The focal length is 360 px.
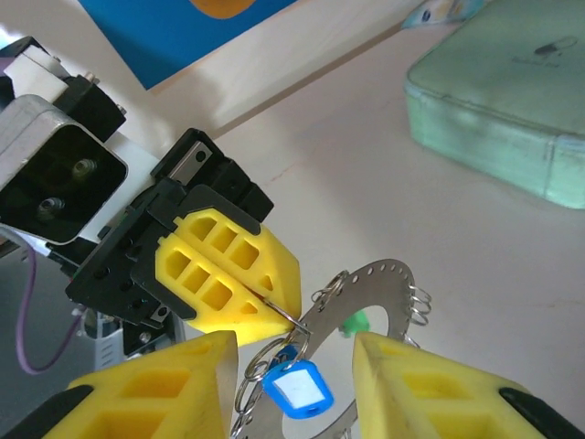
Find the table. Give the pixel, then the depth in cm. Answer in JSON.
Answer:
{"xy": [384, 184], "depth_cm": 47.2}

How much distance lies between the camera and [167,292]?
148 millimetres

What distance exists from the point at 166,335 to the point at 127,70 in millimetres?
449

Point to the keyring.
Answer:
(374, 280)

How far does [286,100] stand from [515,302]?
52.2 cm

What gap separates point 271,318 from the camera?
13.7 centimetres

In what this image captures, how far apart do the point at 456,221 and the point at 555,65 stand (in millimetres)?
186

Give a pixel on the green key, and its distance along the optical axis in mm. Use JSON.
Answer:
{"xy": [356, 322], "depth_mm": 172}

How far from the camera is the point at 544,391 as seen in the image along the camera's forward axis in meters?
0.280

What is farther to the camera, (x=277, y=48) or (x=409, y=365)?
(x=277, y=48)

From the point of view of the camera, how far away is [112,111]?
0.140 metres

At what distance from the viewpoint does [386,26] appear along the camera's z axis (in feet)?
2.417

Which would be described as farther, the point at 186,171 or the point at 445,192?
the point at 445,192

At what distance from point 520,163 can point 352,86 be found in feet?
1.149

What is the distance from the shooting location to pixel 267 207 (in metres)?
0.221

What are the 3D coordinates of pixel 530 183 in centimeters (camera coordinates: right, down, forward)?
(25.0, -3.8, 37.1)

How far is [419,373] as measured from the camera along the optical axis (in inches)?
2.81

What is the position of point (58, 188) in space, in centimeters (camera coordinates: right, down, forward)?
(-8.6, -1.1, 13.2)

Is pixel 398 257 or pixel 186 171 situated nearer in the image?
pixel 186 171

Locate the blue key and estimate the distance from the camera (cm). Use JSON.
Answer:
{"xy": [295, 390], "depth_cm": 14.0}

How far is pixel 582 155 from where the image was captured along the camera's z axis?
30.9cm
